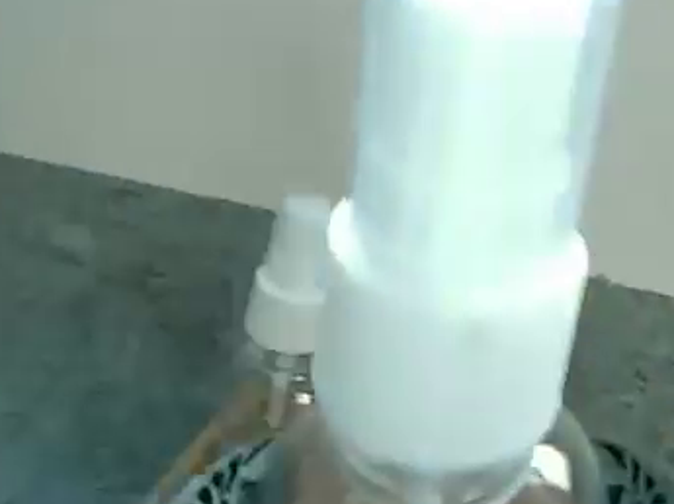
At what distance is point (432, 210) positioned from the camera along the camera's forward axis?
0.077 metres

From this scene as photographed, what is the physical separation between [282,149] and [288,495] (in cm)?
33.1

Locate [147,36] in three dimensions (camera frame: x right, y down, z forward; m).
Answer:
(-0.082, -0.095, 0.410)

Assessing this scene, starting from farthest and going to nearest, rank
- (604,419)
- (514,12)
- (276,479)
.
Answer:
(604,419) > (276,479) > (514,12)

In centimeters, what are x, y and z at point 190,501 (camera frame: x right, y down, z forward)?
(-1.6, 2.8, 10.2)

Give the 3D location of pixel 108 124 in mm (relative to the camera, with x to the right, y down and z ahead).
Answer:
(-108, -61, 447)

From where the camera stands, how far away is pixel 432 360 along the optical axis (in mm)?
82

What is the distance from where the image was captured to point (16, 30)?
0.432 metres

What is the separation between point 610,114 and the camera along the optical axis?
0.358 meters

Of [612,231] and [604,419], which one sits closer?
[604,419]

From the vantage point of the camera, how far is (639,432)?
1.108 ft

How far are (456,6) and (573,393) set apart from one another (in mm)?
307

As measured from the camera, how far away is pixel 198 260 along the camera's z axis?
41.6cm

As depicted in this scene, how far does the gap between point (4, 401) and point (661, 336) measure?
0.889 feet

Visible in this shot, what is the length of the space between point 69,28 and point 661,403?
30.8cm

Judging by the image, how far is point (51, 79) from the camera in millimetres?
443

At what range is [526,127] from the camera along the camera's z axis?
7.5 centimetres

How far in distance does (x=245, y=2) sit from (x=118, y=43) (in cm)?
6.9

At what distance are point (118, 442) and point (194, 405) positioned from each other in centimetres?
3.1

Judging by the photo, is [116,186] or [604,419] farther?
[116,186]

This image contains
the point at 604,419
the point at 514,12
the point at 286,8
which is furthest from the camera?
the point at 286,8

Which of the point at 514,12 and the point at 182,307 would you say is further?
the point at 182,307

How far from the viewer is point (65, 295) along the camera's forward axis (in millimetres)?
401
